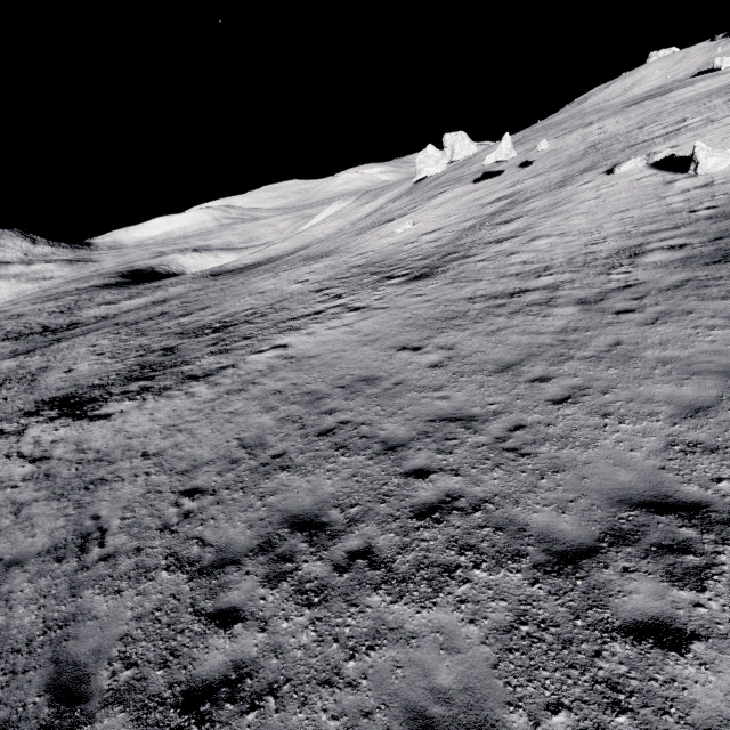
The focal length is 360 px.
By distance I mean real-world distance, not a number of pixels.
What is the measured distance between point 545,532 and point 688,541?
5.57ft

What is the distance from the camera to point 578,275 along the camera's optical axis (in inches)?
554

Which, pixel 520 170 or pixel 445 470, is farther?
pixel 520 170

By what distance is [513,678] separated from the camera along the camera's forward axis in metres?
4.09

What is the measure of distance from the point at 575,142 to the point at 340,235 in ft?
91.6

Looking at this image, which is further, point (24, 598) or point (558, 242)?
point (558, 242)

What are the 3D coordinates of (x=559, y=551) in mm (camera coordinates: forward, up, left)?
(5195, -2654, -2768)

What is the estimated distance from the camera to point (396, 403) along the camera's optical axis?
1022cm

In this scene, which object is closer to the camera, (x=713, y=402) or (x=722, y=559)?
(x=722, y=559)

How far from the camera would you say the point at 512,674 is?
412 centimetres

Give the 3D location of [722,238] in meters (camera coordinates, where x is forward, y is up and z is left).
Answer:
(12.45, 4.30, -12.20)

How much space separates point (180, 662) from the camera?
5340 mm

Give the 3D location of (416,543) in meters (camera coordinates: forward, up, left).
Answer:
(6.00, -2.94, -0.85)

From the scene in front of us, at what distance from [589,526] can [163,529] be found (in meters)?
8.39

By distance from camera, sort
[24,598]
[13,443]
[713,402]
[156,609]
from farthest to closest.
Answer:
[13,443], [24,598], [713,402], [156,609]

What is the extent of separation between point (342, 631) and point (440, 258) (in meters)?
21.4

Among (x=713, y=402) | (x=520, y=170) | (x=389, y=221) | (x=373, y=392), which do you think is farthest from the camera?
(x=389, y=221)

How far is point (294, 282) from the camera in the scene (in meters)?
32.8

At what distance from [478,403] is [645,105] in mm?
47908

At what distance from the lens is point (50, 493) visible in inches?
435

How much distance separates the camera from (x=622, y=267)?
13.4m

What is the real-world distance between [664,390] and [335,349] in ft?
36.0

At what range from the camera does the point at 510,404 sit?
8.63 m
